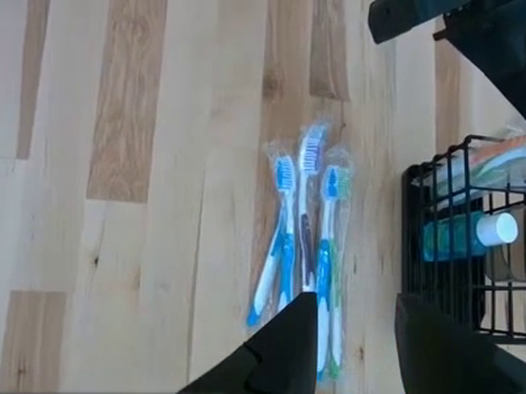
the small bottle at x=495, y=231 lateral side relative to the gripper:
Right.
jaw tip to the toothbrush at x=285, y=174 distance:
10 inches.
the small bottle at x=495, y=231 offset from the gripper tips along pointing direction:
8 inches.
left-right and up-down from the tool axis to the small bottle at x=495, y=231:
Right by 5 inches, then down by 2 inches.
